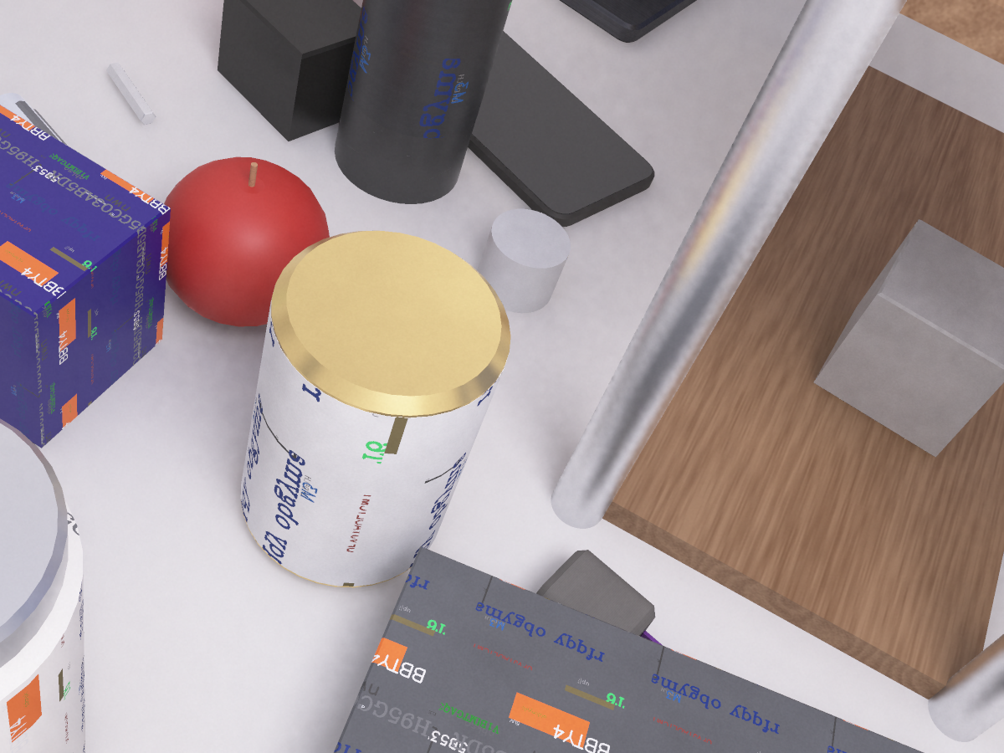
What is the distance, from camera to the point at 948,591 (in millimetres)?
484

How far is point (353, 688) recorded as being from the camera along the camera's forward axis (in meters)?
0.41

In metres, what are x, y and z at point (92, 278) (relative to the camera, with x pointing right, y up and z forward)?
(-0.134, 0.032, 0.402)

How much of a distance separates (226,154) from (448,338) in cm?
23.1

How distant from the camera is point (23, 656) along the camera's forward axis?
269mm

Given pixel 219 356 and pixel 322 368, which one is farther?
pixel 219 356

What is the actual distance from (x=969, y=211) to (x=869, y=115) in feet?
0.26

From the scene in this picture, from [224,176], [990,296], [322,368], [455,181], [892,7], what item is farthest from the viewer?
[455,181]

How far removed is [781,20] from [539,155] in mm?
241

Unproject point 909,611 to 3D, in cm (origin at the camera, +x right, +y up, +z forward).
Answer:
(15.8, -9.1, 47.3)

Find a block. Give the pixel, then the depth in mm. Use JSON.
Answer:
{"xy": [924, 340], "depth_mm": 495}

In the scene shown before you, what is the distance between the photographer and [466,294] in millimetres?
382

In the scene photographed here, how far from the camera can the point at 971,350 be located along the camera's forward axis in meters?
0.49

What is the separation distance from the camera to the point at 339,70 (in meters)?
0.56

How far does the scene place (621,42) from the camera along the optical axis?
2.257ft

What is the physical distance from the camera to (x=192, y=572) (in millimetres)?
421

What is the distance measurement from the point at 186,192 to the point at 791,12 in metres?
0.45

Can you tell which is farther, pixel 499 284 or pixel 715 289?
pixel 499 284
